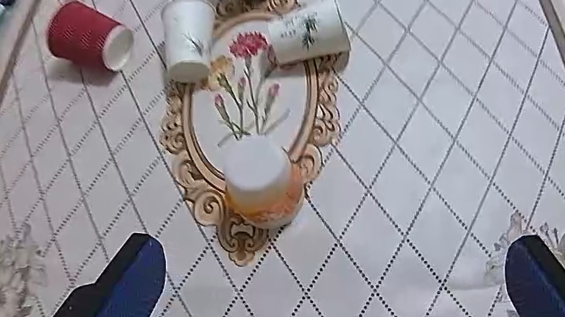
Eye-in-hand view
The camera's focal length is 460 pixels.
With left and right reversed by mistake, which of the red ribbed cup at (88, 35) or the white cup at (188, 39) would be picked as 'the one on the right'? the red ribbed cup
To centre the white cup at (188, 39), which direction would be productive to pan, right or left? left
